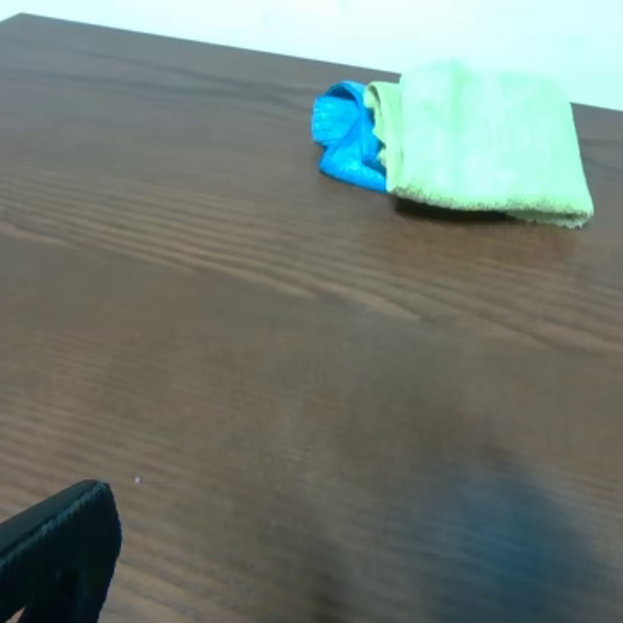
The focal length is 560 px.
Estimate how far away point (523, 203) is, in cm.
37.5
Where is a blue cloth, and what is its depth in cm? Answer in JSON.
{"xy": [352, 165], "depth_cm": 41.4}
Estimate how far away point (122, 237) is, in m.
0.362
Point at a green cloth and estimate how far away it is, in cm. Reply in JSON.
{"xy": [475, 130], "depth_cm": 38.1}
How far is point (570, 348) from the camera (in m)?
0.319
